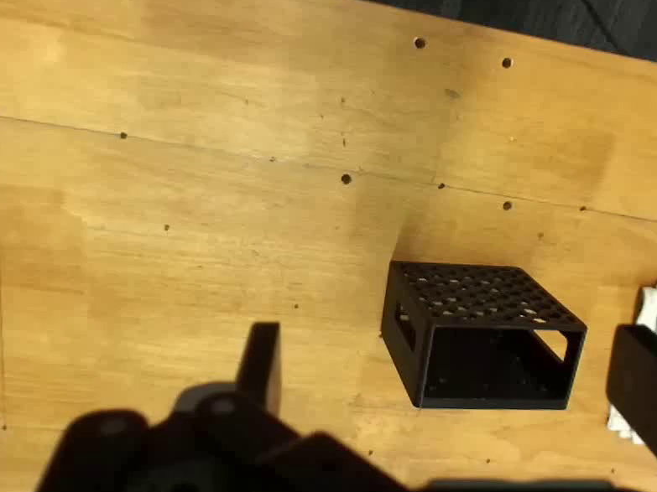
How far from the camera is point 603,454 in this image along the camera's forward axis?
2.349 ft

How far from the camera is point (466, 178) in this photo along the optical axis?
0.579 m

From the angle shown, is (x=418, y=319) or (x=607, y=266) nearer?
(x=418, y=319)

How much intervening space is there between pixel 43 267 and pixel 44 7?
0.222 m

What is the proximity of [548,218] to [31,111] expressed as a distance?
0.477m

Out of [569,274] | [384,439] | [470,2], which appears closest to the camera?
[569,274]

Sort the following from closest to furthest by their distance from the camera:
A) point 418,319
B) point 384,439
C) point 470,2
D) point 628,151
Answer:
point 418,319 < point 628,151 < point 384,439 < point 470,2

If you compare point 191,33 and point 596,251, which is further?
point 596,251

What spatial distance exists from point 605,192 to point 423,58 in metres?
0.227

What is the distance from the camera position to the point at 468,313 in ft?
1.611

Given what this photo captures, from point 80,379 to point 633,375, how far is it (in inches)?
22.11

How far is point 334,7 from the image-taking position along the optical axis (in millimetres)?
515

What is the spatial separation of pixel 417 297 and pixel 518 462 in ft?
1.041

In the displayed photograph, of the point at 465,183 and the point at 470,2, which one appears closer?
the point at 465,183

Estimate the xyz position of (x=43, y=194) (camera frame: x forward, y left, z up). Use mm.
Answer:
(538, 248, 45)

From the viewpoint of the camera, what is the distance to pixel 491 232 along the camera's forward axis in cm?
60.0

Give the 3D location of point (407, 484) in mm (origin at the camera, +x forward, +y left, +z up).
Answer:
(695, -90, -273)

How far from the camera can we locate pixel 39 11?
0.491m

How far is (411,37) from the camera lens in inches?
20.90

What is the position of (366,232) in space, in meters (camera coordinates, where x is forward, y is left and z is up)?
(0.585, -0.036, 0.013)

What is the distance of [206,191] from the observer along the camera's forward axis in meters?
0.554

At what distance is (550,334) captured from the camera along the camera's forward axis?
650 mm

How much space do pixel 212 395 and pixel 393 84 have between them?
1.526 feet
